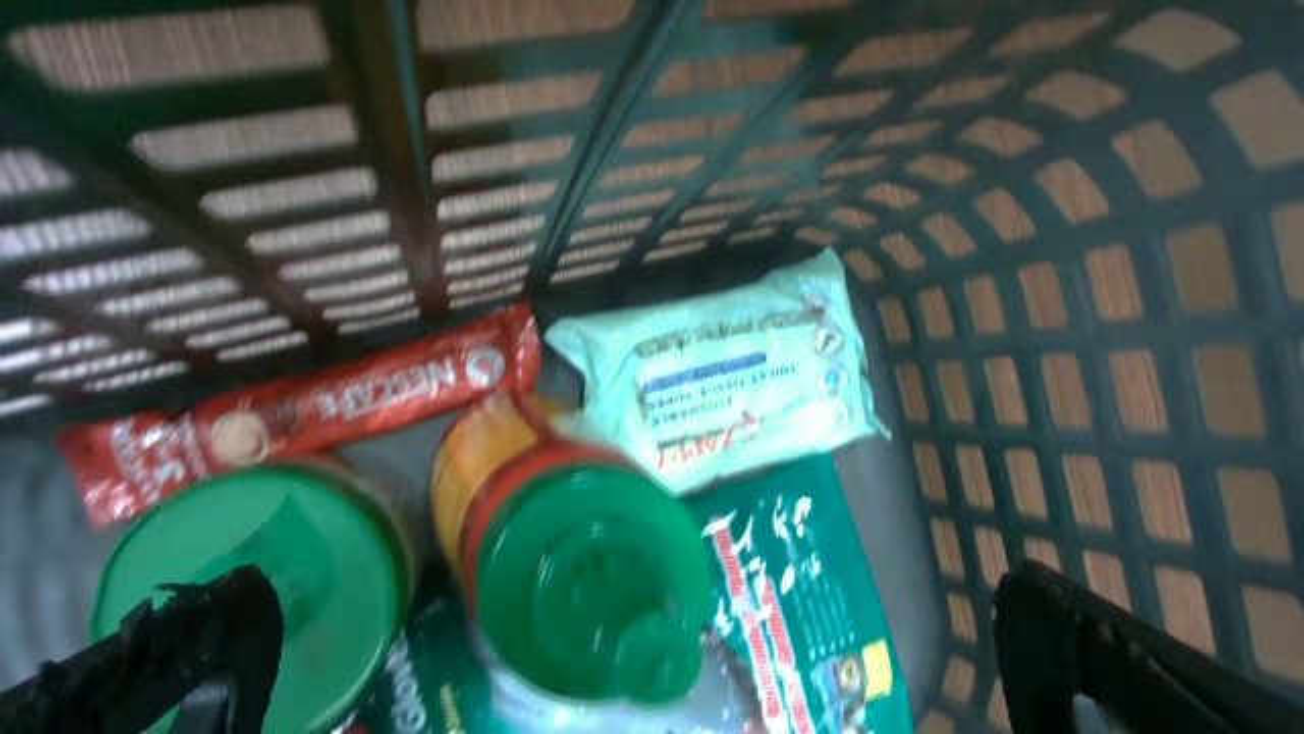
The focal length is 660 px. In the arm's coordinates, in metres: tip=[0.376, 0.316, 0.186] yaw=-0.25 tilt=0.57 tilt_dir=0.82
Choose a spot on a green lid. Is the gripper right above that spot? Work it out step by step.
Green lid: pixel (595, 571)
Going straight down, the gripper lands at: (589, 541)
Offset right in the picture ≈ 0.001 m
Offset up in the picture ≈ -0.006 m
Picture right, in the arm's axes = (cos(yaw), sin(yaw)) = (cos(-0.25), sin(-0.25)) = (0.969, -0.247)
Picture up, in the arm's axes = (-sin(yaw), cos(yaw)) = (0.247, 0.969)
Move = offset right × picture right + offset up × picture up = 0.001 × (0.969, -0.247) + (-0.006) × (0.247, 0.969) = (-0.001, -0.006) m
Goal = tip + move = (0.376, 0.316) + (-0.001, -0.006) = (0.375, 0.310) m
Length of the move = √((-0.001)² + (-0.006)²) = 0.006 m
Lined up (within 0.02 m)? 0.006 < 0.02, so yes
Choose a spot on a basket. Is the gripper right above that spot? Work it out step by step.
Basket: pixel (310, 174)
Going straight down, the gripper lands at: (589, 541)
Offset right in the picture ≈ -0.051 m
Offset up in the picture ≈ 0.065 m
Picture right, in the arm's axes = (cos(yaw), sin(yaw)) = (cos(-0.25), sin(-0.25)) = (0.969, -0.247)
Picture up, in the arm's axes = (-sin(yaw), cos(yaw)) = (0.247, 0.969)
Move = offset right × picture right + offset up × picture up = -0.051 × (0.969, -0.247) + 0.065 × (0.247, 0.969) = (-0.033, 0.076) m
Goal = tip + move = (0.376, 0.316) + (-0.033, 0.076) = (0.343, 0.392) m
Length of the move = √((-0.033)² + 0.076²) = 0.083 m
Lined up (within 0.02 m)? 0.083 ≥ 0.02, so no
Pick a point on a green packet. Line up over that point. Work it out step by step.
Green packet: pixel (799, 624)
Going straight down, the gripper lands at: (589, 541)
Offset right in the picture ≈ 0.105 m
Offset up in the picture ≈ -0.061 m
Picture right, in the arm's axes = (cos(yaw), sin(yaw)) = (cos(-0.25), sin(-0.25)) = (0.969, -0.247)
Picture up, in the arm's axes = (-sin(yaw), cos(yaw)) = (0.247, 0.969)
Move = offset right × picture right + offset up × picture up = 0.105 × (0.969, -0.247) + (-0.061) × (0.247, 0.969) = (0.087, -0.085) m
Goal = tip + move = (0.376, 0.316) + (0.087, -0.085) = (0.463, 0.231) m
Length of the move = √(0.087² + (-0.085)²) = 0.122 m
Lined up already (within 0.02 m)? 0.122 ≥ 0.02, so no
